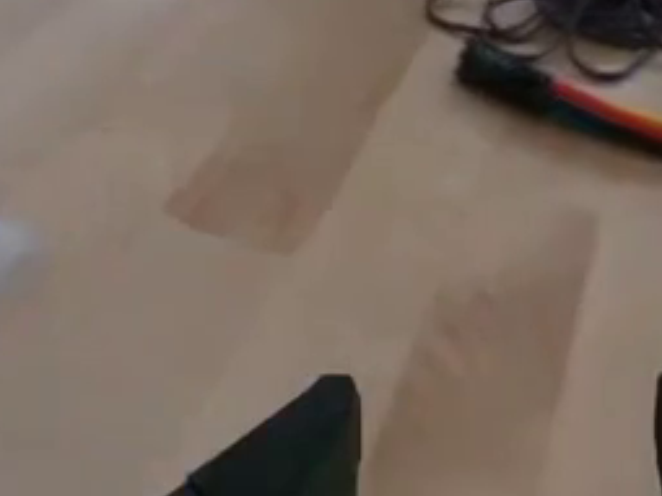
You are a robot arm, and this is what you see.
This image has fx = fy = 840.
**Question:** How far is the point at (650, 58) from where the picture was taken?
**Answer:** About 14.3in

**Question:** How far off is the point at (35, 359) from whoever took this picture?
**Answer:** About 8.7in

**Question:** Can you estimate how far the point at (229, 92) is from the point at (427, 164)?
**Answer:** About 3.0in

